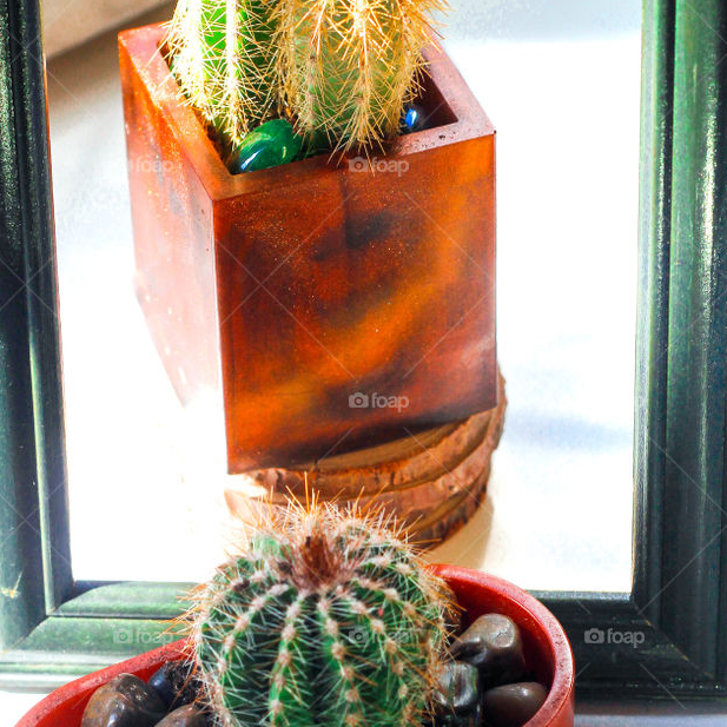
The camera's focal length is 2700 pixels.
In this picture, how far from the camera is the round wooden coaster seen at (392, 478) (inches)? 28.8in.
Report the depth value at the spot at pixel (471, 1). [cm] 78.9cm.
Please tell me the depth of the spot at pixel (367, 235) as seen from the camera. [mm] 707mm.
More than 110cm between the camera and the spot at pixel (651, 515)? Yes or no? No.
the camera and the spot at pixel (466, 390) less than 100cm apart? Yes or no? Yes.
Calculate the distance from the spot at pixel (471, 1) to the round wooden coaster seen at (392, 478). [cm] 15.0cm.
